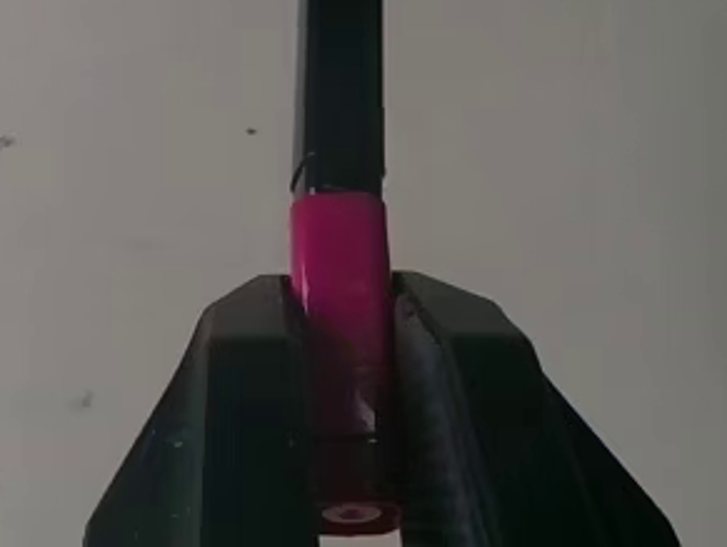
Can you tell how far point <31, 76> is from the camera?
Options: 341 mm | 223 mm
223 mm

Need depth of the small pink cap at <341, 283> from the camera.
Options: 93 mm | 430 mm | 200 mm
93 mm

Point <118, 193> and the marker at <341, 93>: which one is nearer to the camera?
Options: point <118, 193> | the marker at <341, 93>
the marker at <341, 93>

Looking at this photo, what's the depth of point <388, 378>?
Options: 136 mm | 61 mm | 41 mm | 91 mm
91 mm

